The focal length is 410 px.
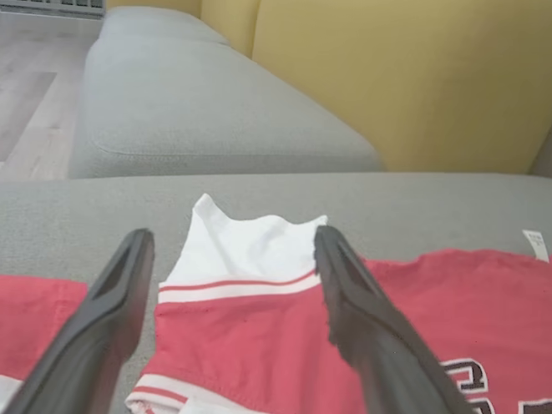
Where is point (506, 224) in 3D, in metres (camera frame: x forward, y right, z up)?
(0.487, 0.254, -0.019)

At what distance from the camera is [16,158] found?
1.228m

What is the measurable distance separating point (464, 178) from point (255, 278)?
0.438m

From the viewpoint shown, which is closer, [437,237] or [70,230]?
[70,230]

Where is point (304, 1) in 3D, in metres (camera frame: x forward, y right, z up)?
(1.174, 0.083, 0.605)

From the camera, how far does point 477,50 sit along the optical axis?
2.273 feet

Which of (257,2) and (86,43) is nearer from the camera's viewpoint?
(257,2)

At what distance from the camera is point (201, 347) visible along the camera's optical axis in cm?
25.6

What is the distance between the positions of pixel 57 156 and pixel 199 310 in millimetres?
1237

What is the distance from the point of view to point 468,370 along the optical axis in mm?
286

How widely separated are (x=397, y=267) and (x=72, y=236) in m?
0.271

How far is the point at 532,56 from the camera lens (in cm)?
71.7

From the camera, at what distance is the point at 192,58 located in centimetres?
111.5

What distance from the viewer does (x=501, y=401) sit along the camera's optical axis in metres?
0.271

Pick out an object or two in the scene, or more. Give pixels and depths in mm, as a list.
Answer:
- garment (448, 330): 314 mm

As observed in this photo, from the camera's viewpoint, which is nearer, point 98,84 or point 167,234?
point 167,234

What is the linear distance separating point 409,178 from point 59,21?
3.742m

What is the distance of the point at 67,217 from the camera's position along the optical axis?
36.4cm
